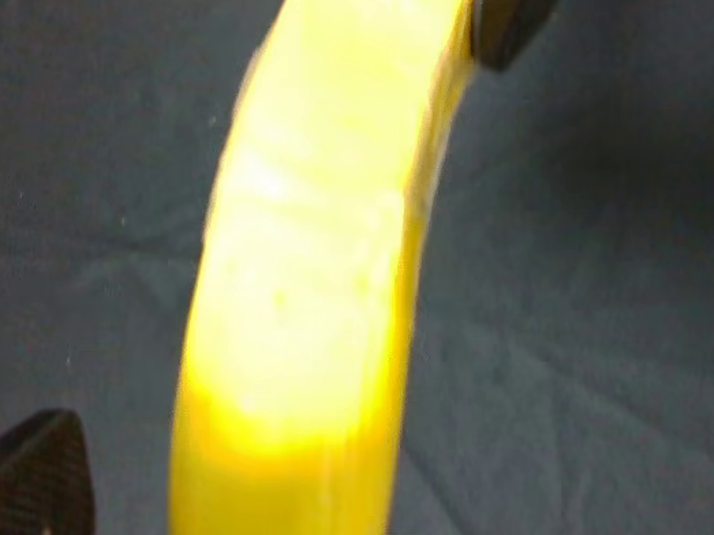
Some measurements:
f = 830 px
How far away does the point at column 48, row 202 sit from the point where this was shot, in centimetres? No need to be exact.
38 cm
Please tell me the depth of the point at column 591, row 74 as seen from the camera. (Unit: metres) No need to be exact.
0.36 m
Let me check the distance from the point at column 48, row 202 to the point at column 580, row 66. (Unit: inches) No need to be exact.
10 in
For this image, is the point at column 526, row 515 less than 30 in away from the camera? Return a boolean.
true
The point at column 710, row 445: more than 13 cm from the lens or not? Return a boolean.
true
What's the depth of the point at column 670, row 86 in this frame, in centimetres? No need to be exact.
36 cm
